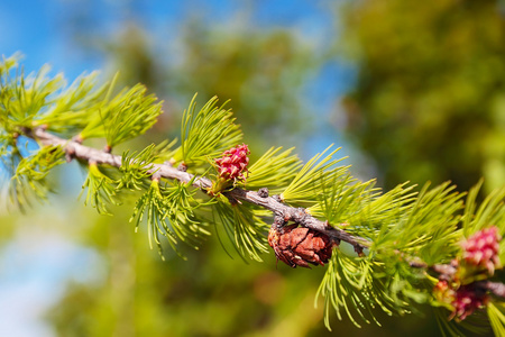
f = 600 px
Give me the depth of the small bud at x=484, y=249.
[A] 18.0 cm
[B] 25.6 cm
A

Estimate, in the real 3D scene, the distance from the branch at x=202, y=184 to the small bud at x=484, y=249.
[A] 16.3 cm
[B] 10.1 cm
B

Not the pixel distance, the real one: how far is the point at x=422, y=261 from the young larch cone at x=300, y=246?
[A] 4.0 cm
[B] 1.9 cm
A

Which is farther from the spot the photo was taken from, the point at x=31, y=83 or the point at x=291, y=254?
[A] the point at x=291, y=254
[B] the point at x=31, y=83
B

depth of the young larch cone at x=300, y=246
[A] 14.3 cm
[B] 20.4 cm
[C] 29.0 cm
B

